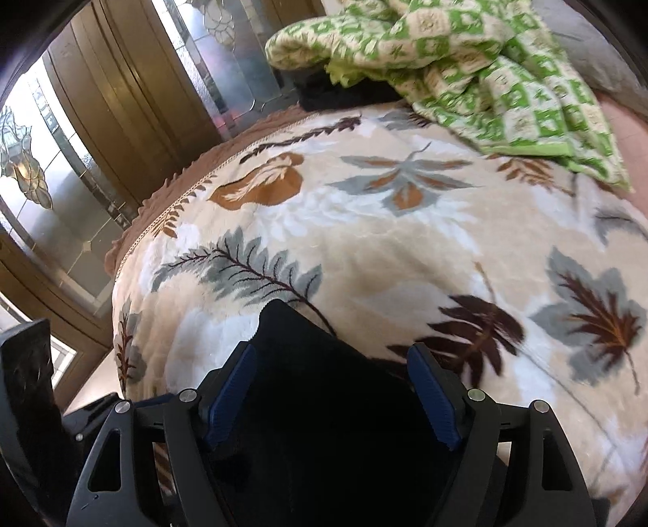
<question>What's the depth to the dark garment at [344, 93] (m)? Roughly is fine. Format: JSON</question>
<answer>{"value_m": 0.37}</answer>
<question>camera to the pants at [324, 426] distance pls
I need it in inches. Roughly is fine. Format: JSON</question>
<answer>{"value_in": 5}</answer>
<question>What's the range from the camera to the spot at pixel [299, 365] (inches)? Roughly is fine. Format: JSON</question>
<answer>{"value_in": 5}</answer>
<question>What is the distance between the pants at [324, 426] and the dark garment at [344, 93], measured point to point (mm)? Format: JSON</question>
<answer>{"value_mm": 501}</answer>
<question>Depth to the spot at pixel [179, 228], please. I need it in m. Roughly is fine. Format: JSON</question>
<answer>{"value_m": 0.30}</answer>
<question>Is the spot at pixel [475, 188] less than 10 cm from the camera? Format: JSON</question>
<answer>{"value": false}</answer>
